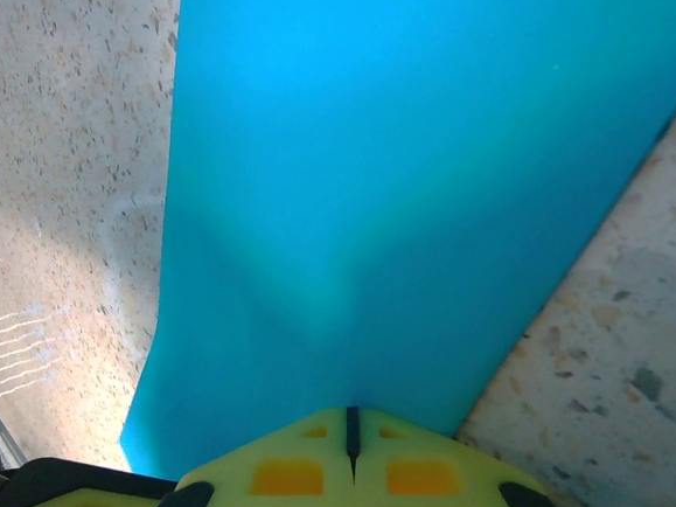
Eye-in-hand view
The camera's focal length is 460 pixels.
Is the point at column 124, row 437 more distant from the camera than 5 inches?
Yes
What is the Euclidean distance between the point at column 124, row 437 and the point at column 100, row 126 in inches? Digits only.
5.5
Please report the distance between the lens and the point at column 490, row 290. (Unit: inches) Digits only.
2.6
